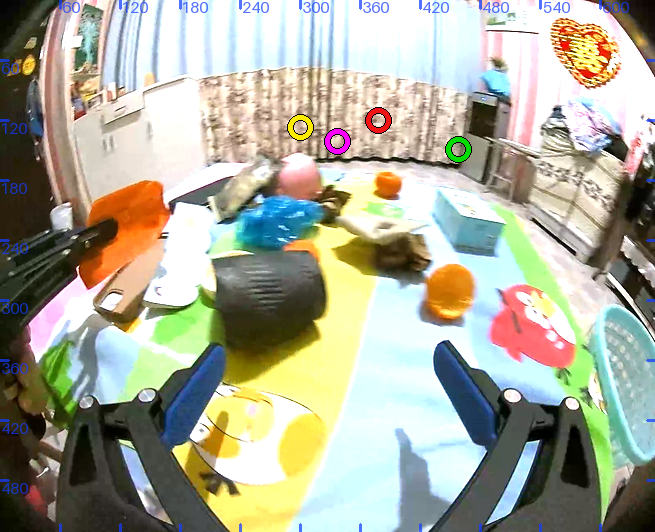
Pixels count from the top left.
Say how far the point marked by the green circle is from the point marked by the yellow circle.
around 181 centimeters
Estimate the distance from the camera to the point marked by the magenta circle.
around 221 centimeters
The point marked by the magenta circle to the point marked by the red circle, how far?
around 48 centimeters
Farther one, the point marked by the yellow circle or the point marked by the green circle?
the point marked by the green circle
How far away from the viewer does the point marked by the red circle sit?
around 215 centimeters
